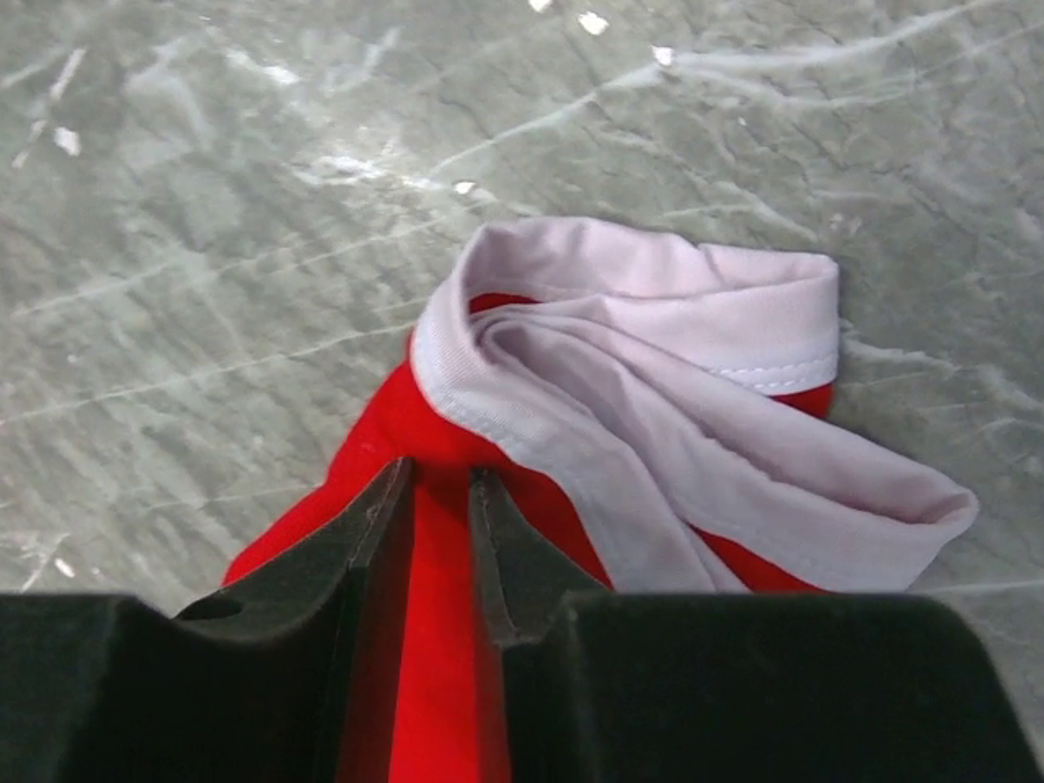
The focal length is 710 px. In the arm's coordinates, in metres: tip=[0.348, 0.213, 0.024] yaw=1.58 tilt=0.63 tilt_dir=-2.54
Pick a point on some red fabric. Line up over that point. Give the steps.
Red fabric: at (402, 431)
Spot straight below the gripper: (437, 477)
Gap right in the picture ≈ -0.008 m
Gap up in the picture ≈ 0.009 m
Picture right, in the arm's axes = (cos(yaw), sin(yaw)) = (cos(1.58), sin(1.58)) = (-0.009, 1.000)
Picture up, in the arm's axes = (-sin(yaw), cos(yaw)) = (-1.000, -0.009)
Move = gap right × picture right + gap up × picture up = -0.008 × (-0.009, 1.000) + 0.009 × (-1.000, -0.009) = (-0.009, -0.008) m
New position = tip + move = (0.348, 0.213) + (-0.009, -0.008) = (0.339, 0.205) m
Length of the move = √((-0.009)² + (-0.008)²) = 0.012 m
Lined up already (within 0.02 m)? 0.012 < 0.02, so yes
